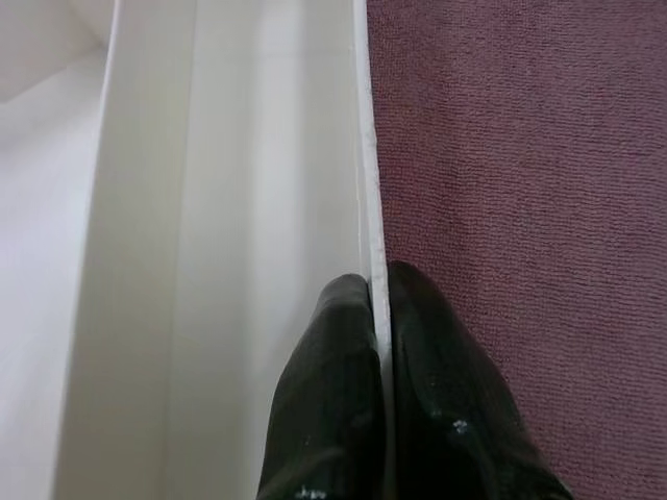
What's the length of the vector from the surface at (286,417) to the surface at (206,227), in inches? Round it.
As the crow flies, the surface at (286,417) to the surface at (206,227) is 4 in.

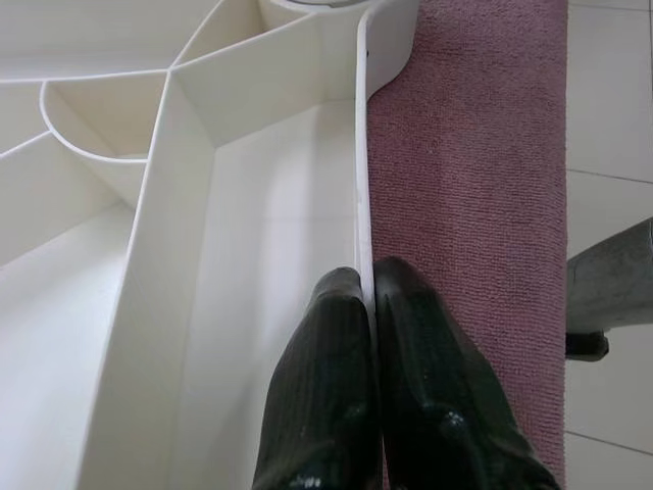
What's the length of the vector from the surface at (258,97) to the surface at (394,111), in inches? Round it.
As the crow flies, the surface at (258,97) to the surface at (394,111) is 2 in.

